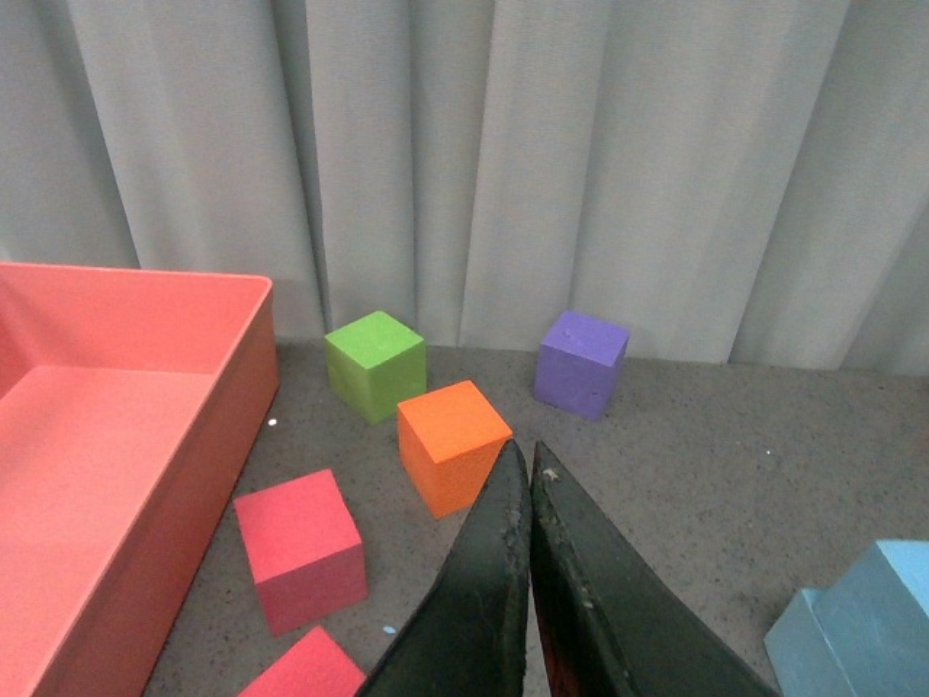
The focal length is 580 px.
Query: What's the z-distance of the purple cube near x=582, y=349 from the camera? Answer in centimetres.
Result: Roughly 47.6 centimetres.
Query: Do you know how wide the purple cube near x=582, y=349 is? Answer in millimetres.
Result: Around 67 millimetres across.
